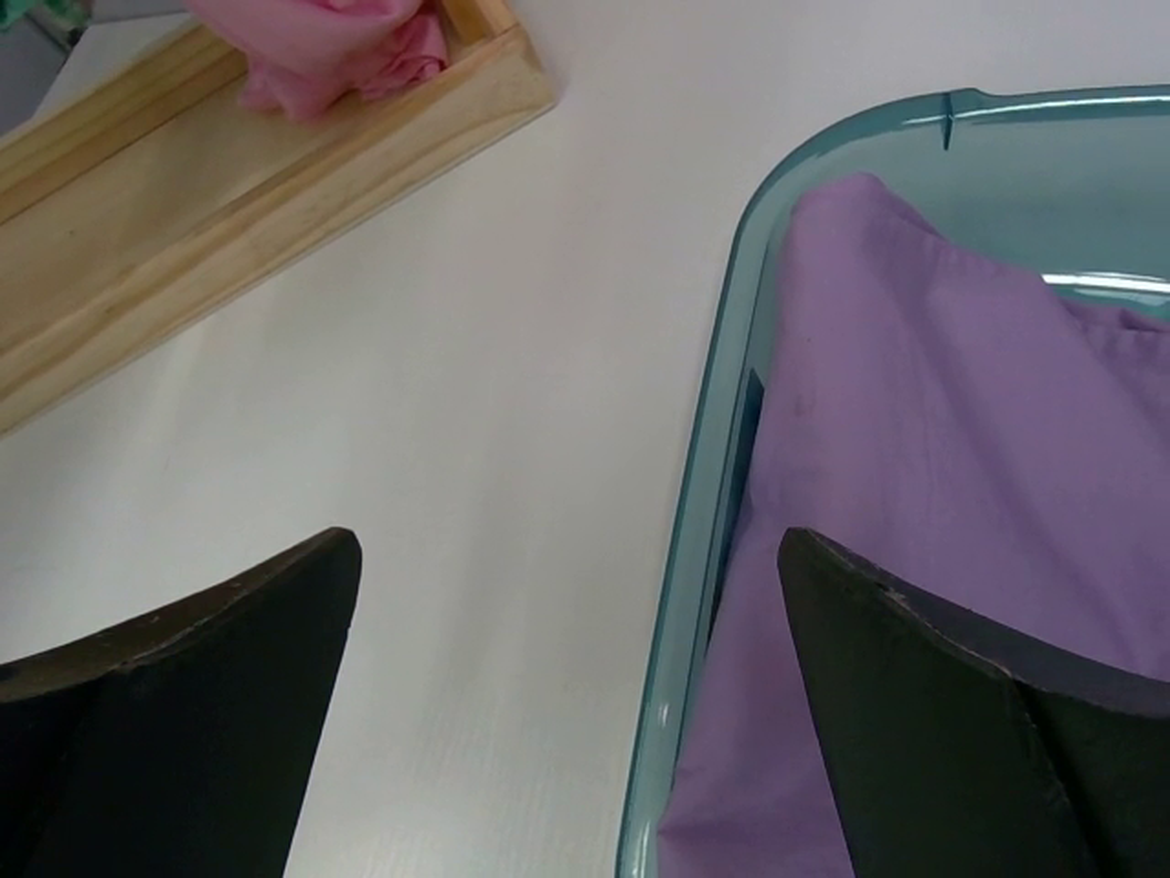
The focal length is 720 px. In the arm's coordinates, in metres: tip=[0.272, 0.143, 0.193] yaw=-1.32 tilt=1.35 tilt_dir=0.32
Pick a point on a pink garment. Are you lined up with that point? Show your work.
Pink garment: at (315, 50)
Where the gripper would land if it went straight down: (660, 638)
Offset right in the image ~ -0.178 m
Offset up in the image ~ 0.335 m
Image right, in the arm's axes = (cos(yaw), sin(yaw)) = (cos(-1.32), sin(-1.32)) = (0.248, -0.969)
Image up, in the arm's axes = (-sin(yaw), cos(yaw)) = (0.969, 0.248)
Move = offset right * image right + offset up * image up = -0.178 * (0.248, -0.969) + 0.335 * (0.969, 0.248) = (0.280, 0.256) m
Goal = tip + move = (0.272, 0.143) + (0.280, 0.256) = (0.552, 0.399) m
Distance to move = sqrt(0.280**2 + 0.256**2) = 0.379 m
Lined up (within 0.02 m)? 0.379 >= 0.02, so no
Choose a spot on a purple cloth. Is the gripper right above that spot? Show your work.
Purple cloth: at (964, 421)
Where the gripper would land if it went straight down: (660, 638)
Offset right in the image ~ 0.105 m
Offset up in the image ~ 0.062 m
Image right, in the arm's axes = (cos(yaw), sin(yaw)) = (cos(-1.32), sin(-1.32)) = (0.248, -0.969)
Image up, in the arm's axes = (-sin(yaw), cos(yaw)) = (0.969, 0.248)
Move = offset right * image right + offset up * image up = 0.105 * (0.248, -0.969) + 0.062 * (0.969, 0.248) = (0.086, -0.086) m
Goal = tip + move = (0.272, 0.143) + (0.086, -0.086) = (0.358, 0.057) m
Distance to move = sqrt(0.086**2 + (-0.086)**2) = 0.122 m
Lined up (within 0.02 m)? 0.122 >= 0.02, so no
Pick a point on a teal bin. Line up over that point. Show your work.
Teal bin: at (1050, 183)
Where the gripper would land if it went straight down: (660, 638)
Offset right in the image ~ 0.163 m
Offset up in the image ~ 0.169 m
Image right, in the arm's axes = (cos(yaw), sin(yaw)) = (cos(-1.32), sin(-1.32)) = (0.248, -0.969)
Image up, in the arm's axes = (-sin(yaw), cos(yaw)) = (0.969, 0.248)
Move = offset right * image right + offset up * image up = 0.163 * (0.248, -0.969) + 0.169 * (0.969, 0.248) = (0.204, -0.116) m
Goal = tip + move = (0.272, 0.143) + (0.204, -0.116) = (0.476, 0.027) m
Distance to move = sqrt(0.204**2 + (-0.116)**2) = 0.235 m
Already lined up (within 0.02 m)? 0.235 >= 0.02, so no
